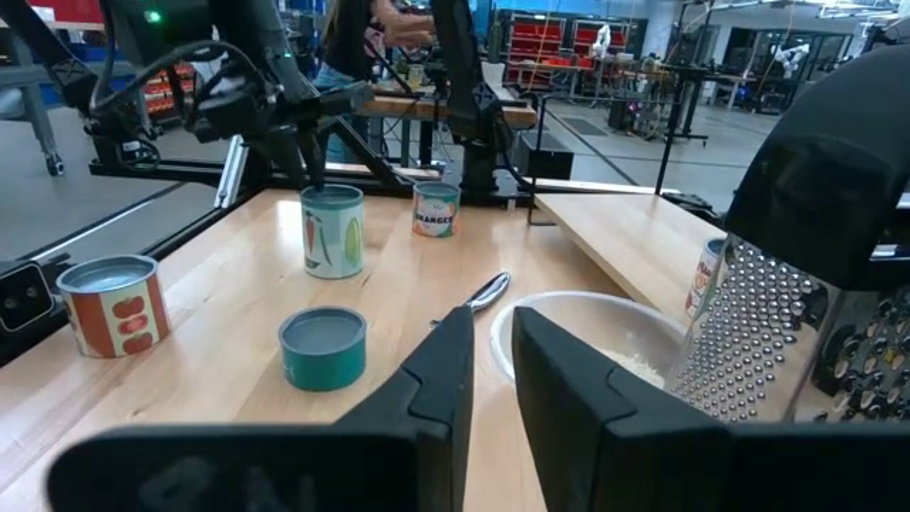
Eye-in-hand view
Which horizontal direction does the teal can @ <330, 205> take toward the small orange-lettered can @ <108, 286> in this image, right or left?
Left

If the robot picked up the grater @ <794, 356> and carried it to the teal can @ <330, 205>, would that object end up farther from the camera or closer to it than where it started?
Farther

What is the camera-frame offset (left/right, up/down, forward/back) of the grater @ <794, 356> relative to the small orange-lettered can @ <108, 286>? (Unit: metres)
0.390 meters right / 0.014 meters down / 0.177 meters back

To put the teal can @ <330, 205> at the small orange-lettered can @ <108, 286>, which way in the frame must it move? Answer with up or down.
Down

